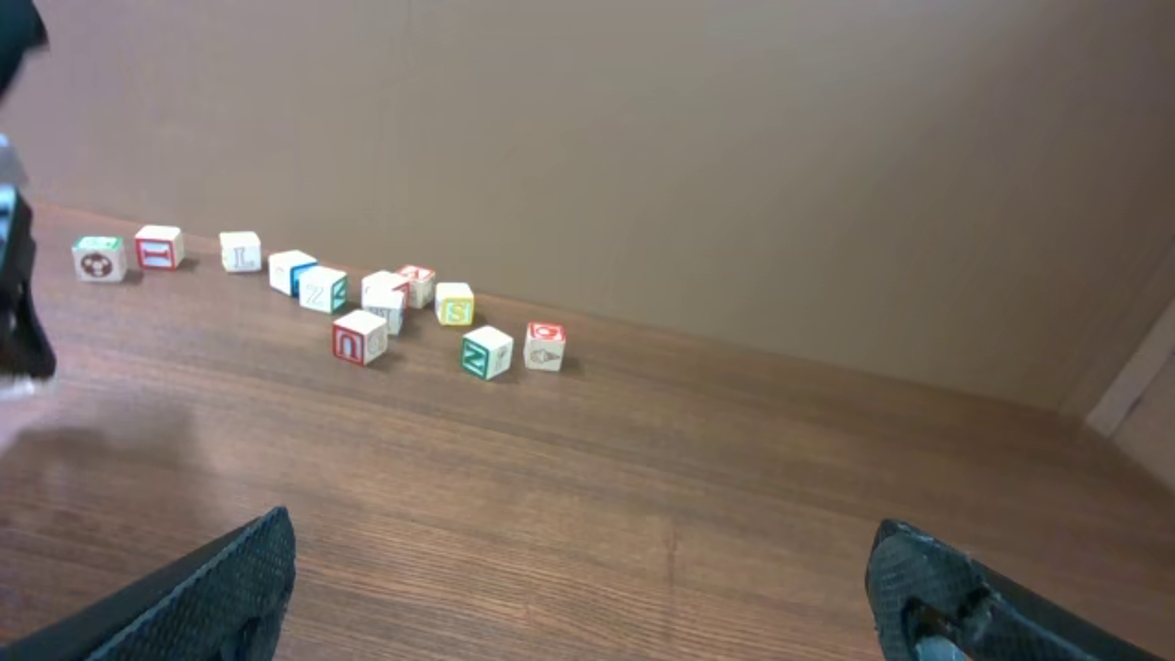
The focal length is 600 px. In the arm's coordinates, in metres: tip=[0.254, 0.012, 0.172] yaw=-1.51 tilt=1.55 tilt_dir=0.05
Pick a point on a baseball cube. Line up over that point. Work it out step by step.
Baseball cube: pixel (487, 346)
Spot straight below the gripper: below the picture
Gap right in the picture: about -0.046 m
Gap up in the picture: about 0.343 m
Picture right, in the arm's axes = (cos(yaw), sin(yaw)) = (cos(-1.51), sin(-1.51)) = (0.061, -0.998)
Picture up, in the arm's axes = (-sin(yaw), cos(yaw)) = (0.998, 0.061)
Move = gap right * picture right + gap up * picture up = -0.046 * (0.061, -0.998) + 0.343 * (0.998, 0.061) = (0.340, 0.067) m
New position = tip + move = (0.254, 0.012) + (0.340, 0.067) = (0.594, 0.079) m
Length of the move = sqrt(0.340^2 + 0.067^2) = 0.347 m
Lined up to begin with (within 0.02 m)? 0.347 >= 0.02, so no
